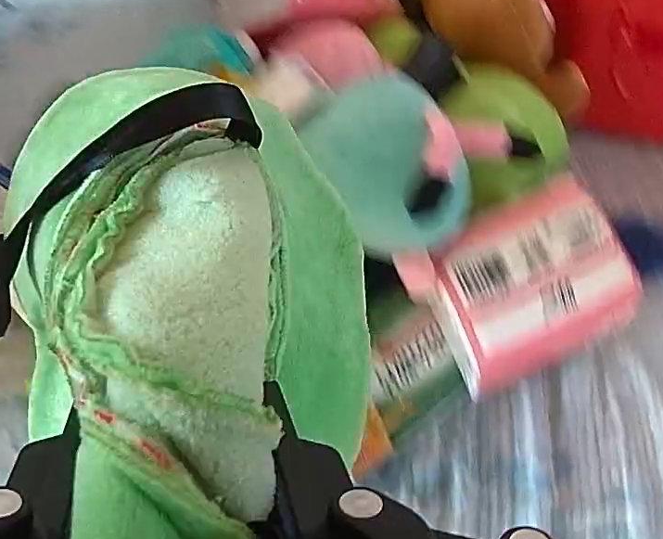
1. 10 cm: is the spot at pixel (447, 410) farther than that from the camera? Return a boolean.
true
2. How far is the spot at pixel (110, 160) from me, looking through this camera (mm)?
About 115 mm from the camera.
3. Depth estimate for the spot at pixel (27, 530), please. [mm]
About 69 mm.
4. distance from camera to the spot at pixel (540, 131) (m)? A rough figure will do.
The depth is 0.40 m.
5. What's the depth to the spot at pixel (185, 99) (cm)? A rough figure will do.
12 cm, roughly.
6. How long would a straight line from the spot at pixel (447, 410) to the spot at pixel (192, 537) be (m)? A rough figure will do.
About 0.29 m, straight-line.
